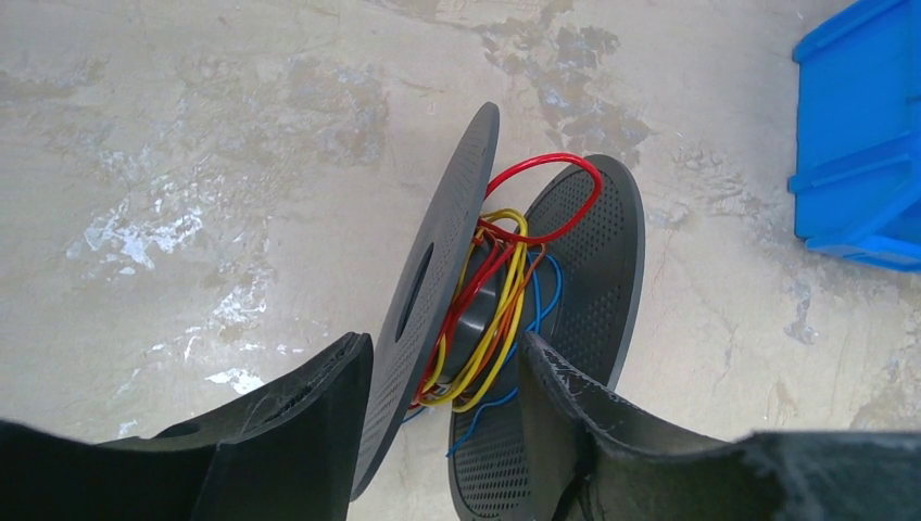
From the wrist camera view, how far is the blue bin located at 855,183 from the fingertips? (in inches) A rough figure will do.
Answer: The gap is 16 inches.
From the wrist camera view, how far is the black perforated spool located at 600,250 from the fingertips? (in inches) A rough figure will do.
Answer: The gap is 3 inches.
